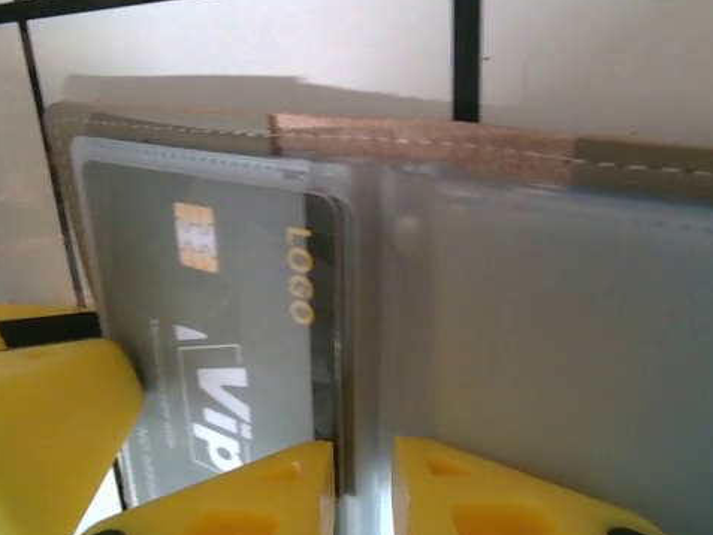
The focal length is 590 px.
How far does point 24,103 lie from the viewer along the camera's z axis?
0.13 metres

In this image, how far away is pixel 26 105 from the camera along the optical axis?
0.13m

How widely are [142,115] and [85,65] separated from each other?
0.064ft

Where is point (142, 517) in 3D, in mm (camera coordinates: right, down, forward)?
(-24, 28, 67)

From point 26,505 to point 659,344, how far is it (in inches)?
3.56

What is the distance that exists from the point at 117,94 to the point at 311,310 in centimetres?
6.1

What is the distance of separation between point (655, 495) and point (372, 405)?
38mm

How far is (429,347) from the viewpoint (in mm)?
82

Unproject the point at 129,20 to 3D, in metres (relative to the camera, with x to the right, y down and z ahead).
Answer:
(-0.041, -0.045, 0.104)

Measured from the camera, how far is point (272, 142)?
8.7 centimetres

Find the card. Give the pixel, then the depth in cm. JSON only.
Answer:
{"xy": [224, 313], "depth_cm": 9.7}

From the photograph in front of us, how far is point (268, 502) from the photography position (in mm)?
71

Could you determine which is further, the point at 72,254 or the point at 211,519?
the point at 72,254

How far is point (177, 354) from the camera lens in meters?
0.11

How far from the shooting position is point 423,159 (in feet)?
0.25

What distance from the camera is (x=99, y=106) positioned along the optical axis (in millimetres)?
116

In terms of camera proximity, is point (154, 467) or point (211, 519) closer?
point (211, 519)

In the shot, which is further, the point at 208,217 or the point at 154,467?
the point at 154,467
